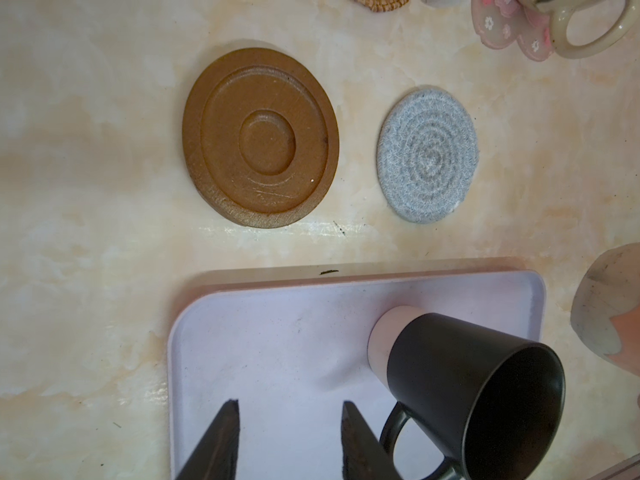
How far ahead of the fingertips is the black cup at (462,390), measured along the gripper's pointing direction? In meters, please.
0.05 m

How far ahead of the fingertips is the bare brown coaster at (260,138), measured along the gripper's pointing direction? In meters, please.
0.15 m

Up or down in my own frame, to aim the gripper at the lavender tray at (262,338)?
down

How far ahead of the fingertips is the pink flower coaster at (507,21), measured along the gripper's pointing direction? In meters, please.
0.26 m

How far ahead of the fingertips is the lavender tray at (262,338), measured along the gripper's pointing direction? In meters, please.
0.11 m

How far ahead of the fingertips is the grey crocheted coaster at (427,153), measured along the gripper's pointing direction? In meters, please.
0.19 m

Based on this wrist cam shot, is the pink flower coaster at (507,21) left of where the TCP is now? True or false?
false

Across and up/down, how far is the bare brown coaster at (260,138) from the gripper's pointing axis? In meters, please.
left by 0.02 m, up by 0.06 m

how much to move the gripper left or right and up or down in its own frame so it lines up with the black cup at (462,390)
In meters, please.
right by 0.10 m, down by 0.05 m

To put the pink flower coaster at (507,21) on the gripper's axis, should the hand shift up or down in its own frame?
up

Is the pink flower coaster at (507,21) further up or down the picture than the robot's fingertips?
up

